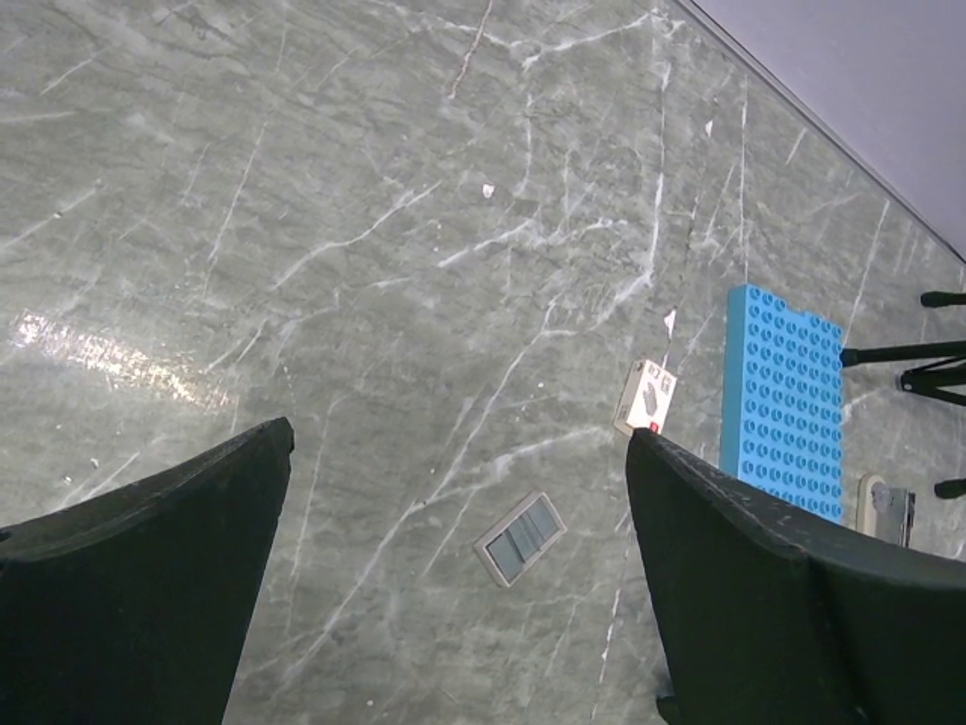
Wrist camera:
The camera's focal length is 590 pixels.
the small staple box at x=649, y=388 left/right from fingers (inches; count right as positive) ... 5
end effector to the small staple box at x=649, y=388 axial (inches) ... 7
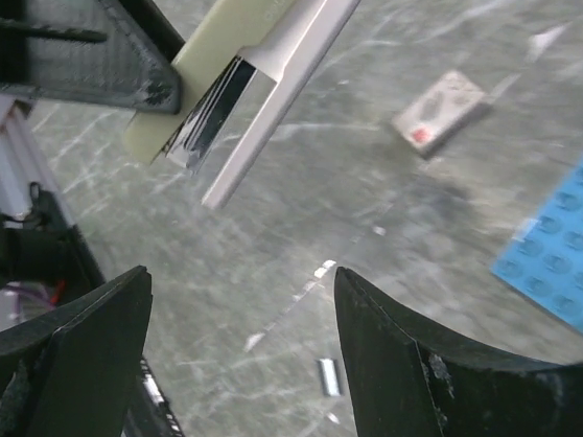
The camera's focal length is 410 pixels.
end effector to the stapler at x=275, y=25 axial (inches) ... 2
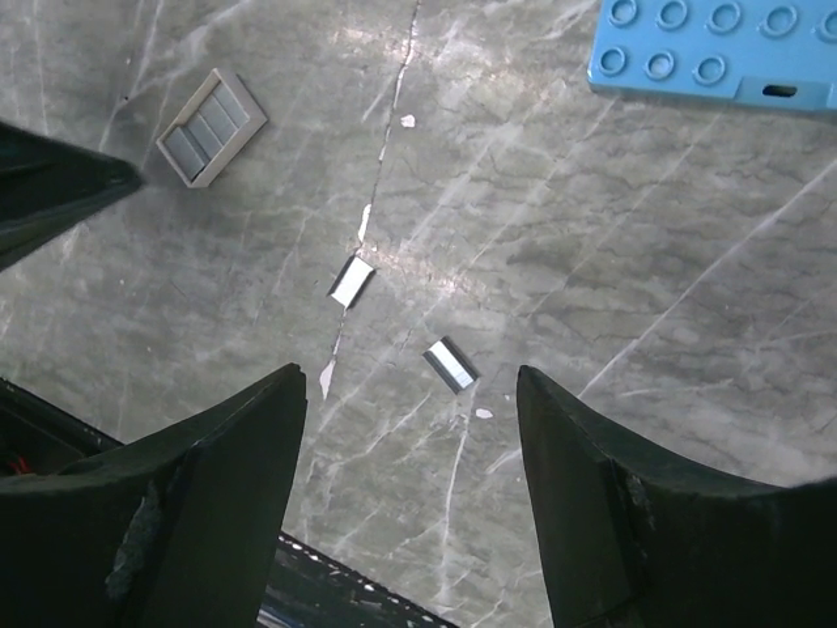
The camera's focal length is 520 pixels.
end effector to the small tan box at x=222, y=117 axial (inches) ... 6
